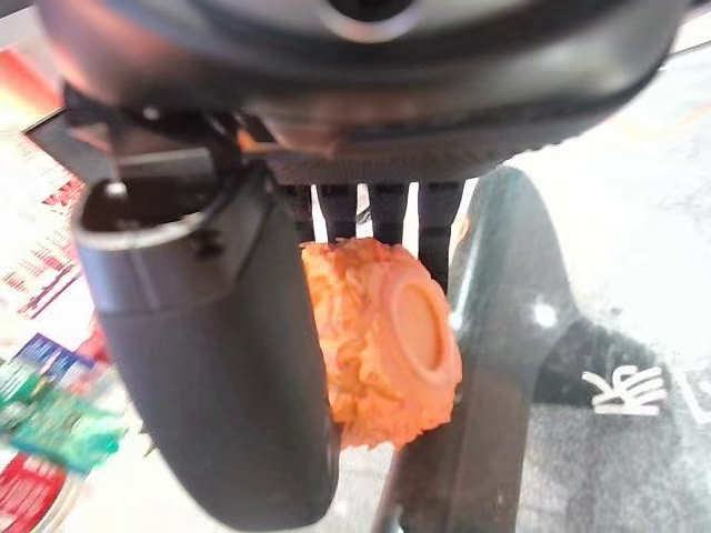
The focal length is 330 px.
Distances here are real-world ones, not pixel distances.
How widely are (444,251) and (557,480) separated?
0.075 m

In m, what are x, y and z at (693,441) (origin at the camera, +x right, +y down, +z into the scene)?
(0.076, 0.036, 0.073)

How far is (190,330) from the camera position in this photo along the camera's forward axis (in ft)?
0.149

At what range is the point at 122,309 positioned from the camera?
0.142 feet

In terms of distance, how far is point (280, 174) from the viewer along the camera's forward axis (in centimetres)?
6.9

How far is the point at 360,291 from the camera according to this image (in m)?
0.098

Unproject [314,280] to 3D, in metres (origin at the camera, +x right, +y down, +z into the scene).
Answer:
(-0.012, 0.000, 0.102)

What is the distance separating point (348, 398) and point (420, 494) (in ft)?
0.161

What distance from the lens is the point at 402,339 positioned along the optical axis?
96mm

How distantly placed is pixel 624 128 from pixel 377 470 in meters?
0.200

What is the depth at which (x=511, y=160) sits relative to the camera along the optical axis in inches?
8.44

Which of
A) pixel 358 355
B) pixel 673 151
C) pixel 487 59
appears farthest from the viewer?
pixel 673 151

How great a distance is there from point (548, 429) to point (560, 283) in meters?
0.056

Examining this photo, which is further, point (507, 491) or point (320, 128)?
point (507, 491)

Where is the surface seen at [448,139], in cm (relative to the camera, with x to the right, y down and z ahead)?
(1.5, -2.2, 5.2)

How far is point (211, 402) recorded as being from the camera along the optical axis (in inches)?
2.03

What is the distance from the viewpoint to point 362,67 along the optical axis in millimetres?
42

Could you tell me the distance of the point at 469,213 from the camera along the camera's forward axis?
0.205 meters

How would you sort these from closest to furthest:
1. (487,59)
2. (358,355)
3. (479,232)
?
1. (487,59)
2. (358,355)
3. (479,232)

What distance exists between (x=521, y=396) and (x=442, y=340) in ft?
0.105

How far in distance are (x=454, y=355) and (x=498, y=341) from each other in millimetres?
29

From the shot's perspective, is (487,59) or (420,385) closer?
(487,59)

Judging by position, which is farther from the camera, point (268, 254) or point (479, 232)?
point (479, 232)
